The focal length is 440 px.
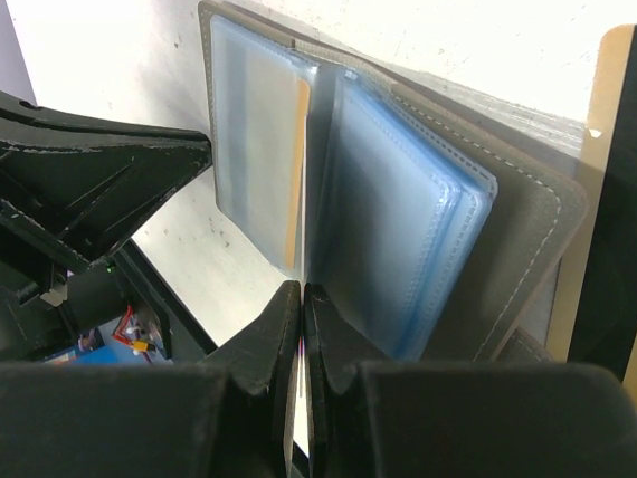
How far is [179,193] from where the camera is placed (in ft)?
0.930

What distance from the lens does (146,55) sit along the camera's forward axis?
0.244 m

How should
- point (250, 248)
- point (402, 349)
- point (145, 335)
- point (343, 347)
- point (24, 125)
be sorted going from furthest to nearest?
point (145, 335) > point (250, 248) > point (24, 125) > point (402, 349) > point (343, 347)

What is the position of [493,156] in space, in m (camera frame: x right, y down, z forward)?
(0.040, -0.019, 0.101)

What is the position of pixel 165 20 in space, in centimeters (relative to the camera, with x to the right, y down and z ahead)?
(-7.6, -10.8, 21.4)

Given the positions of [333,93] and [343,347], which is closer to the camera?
[343,347]

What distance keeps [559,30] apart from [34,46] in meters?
0.529

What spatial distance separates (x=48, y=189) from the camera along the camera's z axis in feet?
0.616

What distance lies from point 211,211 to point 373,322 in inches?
5.94

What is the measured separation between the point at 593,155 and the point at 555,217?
0.049 ft

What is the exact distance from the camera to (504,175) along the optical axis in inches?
3.93

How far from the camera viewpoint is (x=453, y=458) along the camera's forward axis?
3.0 cm

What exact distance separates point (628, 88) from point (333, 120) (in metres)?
0.075

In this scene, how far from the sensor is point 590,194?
0.096 metres

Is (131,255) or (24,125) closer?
(24,125)

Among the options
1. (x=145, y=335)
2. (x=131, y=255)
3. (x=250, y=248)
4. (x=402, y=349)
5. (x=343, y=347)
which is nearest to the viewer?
(x=343, y=347)

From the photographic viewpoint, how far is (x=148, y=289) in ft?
1.407

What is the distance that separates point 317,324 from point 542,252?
0.174ft

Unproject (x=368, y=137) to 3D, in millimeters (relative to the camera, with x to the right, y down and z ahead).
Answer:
(13, -27, 118)

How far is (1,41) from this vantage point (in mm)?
530

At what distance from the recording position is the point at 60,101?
1.469ft

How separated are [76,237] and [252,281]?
0.297 feet

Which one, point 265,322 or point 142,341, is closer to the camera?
point 265,322
